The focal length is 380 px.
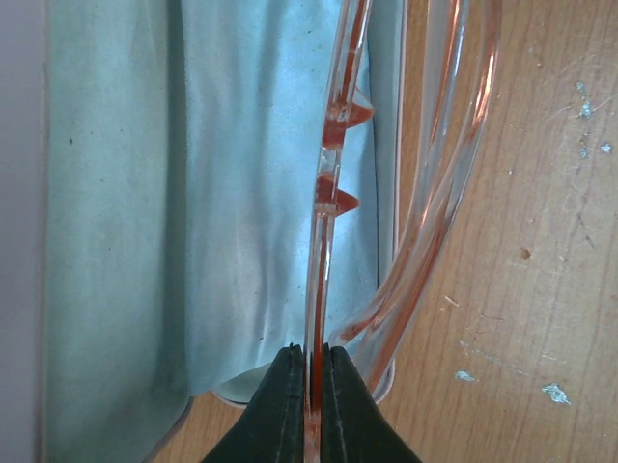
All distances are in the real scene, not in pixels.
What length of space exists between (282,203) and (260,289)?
3.2cm

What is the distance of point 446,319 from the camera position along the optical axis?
15.0cm

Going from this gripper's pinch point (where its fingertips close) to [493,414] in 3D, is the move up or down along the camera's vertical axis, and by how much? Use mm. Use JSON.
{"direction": "down", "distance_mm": 39}

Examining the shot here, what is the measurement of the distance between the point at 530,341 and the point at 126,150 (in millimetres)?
161

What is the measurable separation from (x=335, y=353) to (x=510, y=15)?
0.147 m

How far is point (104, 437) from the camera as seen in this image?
0.298 ft

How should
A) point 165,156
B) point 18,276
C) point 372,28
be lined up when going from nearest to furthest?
1. point 18,276
2. point 165,156
3. point 372,28

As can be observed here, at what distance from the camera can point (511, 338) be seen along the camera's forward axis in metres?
0.151

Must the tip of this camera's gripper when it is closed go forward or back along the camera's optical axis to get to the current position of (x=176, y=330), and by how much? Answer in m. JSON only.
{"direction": "forward", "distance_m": 0.025}

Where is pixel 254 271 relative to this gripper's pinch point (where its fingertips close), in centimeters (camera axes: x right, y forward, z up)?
(-1.9, 3.7, 2.1)

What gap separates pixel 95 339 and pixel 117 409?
2.1 centimetres

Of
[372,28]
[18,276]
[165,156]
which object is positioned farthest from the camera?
[372,28]

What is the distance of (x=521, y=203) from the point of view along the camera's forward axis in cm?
14.9

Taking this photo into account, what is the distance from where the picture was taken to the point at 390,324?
146mm

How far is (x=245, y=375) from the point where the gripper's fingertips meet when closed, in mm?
48

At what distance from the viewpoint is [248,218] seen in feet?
0.430

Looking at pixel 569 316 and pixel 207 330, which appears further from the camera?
pixel 569 316

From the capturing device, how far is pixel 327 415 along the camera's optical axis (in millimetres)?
66

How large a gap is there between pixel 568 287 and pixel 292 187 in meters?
0.118

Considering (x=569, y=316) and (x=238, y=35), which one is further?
(x=569, y=316)

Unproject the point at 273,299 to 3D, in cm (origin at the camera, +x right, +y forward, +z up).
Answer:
(-1.2, 13.7, -2.4)

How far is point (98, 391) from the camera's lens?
0.289 feet

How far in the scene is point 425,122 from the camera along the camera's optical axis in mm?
146

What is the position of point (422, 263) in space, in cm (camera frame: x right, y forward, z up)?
(4.5, 14.7, -1.2)

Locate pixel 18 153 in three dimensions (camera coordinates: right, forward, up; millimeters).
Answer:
(-51, 66, 14)

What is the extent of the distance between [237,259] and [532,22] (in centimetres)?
14.6
